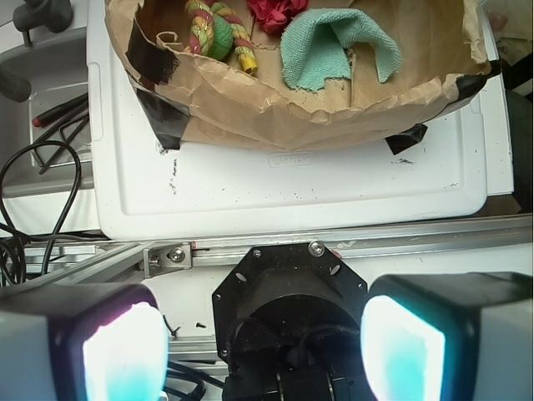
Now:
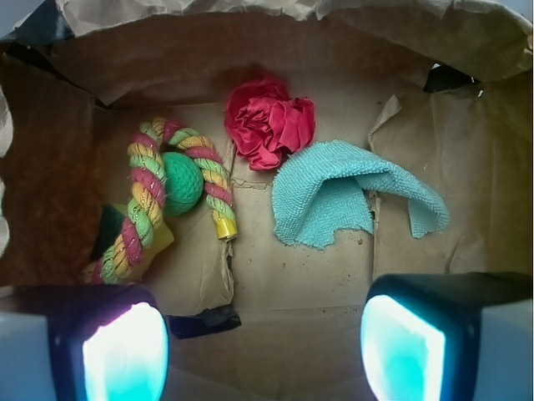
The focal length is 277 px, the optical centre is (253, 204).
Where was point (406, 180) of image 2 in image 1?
[369, 22]
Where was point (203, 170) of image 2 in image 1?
[232, 29]
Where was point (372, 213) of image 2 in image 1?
[350, 63]
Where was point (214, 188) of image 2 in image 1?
[241, 40]
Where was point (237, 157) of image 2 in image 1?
[255, 26]
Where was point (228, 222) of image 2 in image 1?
[251, 59]
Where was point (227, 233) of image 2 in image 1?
[251, 65]
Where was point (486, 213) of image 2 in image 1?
[428, 60]
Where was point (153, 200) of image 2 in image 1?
[209, 25]
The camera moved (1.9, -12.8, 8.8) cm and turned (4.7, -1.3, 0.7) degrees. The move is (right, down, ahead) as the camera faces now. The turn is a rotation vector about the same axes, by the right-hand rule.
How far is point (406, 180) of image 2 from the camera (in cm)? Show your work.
In image 1: (369, 22)
Lens distortion: too large to triangulate
Depth by eye ≈ 15.5 cm
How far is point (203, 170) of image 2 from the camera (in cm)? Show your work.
In image 1: (232, 29)
Lens distortion: too large to triangulate
Depth by eye ≈ 19.6 cm
